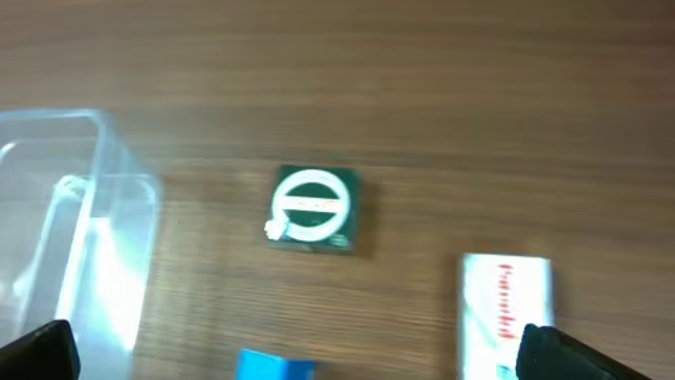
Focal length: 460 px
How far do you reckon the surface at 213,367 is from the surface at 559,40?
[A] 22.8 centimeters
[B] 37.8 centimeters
B
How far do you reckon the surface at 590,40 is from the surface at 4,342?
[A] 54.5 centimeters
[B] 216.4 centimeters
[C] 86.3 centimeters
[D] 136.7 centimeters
A
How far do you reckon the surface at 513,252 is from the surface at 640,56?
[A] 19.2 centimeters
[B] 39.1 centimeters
A
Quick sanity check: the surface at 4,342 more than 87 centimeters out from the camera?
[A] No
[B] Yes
A
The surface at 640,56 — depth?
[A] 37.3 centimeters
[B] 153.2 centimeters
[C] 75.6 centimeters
A
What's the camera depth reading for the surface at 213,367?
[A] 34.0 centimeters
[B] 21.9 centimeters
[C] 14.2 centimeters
A
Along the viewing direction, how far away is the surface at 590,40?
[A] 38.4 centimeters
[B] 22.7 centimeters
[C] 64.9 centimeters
A
